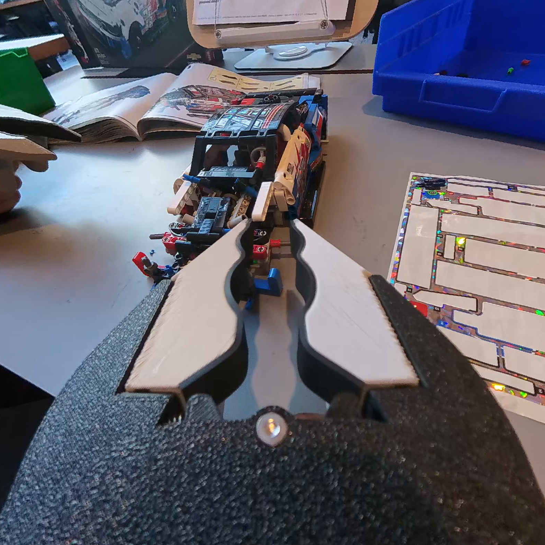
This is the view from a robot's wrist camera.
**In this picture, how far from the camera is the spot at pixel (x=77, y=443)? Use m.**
0.056

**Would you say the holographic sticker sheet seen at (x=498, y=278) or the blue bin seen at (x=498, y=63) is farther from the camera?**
blue bin

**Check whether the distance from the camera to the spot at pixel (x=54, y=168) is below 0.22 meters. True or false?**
False

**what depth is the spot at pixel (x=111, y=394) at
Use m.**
0.063

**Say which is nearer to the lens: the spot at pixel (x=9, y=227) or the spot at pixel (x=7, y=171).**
spot at pixel (x=7, y=171)

